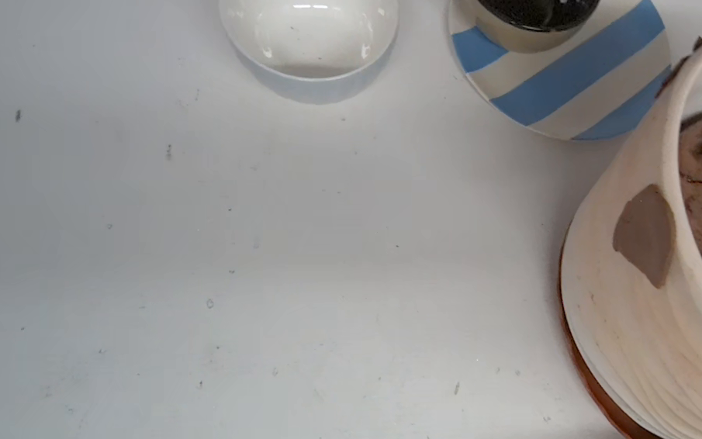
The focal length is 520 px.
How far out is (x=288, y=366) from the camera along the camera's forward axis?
351 mm

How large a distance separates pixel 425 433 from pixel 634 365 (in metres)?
0.141

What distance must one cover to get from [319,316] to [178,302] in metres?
0.088

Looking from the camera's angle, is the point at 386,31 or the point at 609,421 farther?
the point at 386,31

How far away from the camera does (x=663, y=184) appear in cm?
20.0

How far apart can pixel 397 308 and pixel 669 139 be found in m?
0.208

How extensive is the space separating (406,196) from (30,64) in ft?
0.923

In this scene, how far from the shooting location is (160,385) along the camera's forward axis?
1.156 ft

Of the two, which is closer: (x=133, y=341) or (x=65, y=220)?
(x=133, y=341)

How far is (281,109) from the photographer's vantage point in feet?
1.386

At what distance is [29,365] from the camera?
362 mm

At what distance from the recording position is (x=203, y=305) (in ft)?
1.212

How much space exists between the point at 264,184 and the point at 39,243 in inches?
5.48

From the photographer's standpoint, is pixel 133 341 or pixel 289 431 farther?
pixel 133 341

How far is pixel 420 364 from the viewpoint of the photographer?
13.59 inches

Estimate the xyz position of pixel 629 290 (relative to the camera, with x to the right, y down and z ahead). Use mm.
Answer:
(136, 33, 231)

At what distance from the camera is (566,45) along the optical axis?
43.2 centimetres

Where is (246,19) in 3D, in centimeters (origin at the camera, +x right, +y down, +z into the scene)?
(-6.7, -13.1, 40.3)

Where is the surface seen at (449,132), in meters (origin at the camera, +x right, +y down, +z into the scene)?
(0.080, -0.064, 0.410)

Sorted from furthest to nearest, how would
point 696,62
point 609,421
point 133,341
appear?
point 133,341, point 609,421, point 696,62

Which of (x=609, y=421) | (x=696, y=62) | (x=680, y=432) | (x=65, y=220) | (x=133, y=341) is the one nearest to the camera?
(x=696, y=62)

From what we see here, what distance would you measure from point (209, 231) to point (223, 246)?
0.047 ft

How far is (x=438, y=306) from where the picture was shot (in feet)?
1.176
